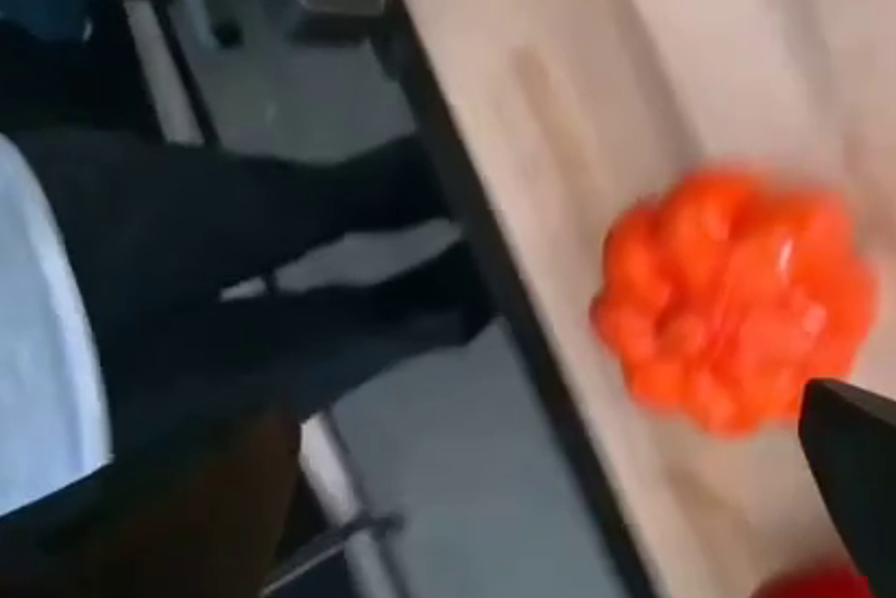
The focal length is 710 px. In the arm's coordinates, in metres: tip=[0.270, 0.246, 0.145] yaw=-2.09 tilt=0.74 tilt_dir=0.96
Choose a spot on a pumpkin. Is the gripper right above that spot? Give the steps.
Pumpkin: pixel (737, 297)
Going straight down, the gripper lands at: (814, 275)
Offset right in the image ~ -0.015 m
Offset up in the image ~ -0.008 m
Image right, in the arm's axes = (cos(yaw), sin(yaw)) = (cos(-2.09), sin(-2.09)) = (-0.496, -0.868)
Image up, in the arm's axes = (-sin(yaw), cos(yaw)) = (0.868, -0.496)
Move = offset right * image right + offset up * image up = -0.015 * (-0.496, -0.868) + (-0.008) * (0.868, -0.496) = (0.000, 0.017) m
New position = tip + move = (0.270, 0.246) + (0.000, 0.017) = (0.270, 0.263) m
Distance to move = sqrt(0.000**2 + 0.017**2) = 0.017 m
Lined up (within 0.02 m)? 0.017 < 0.02, so yes
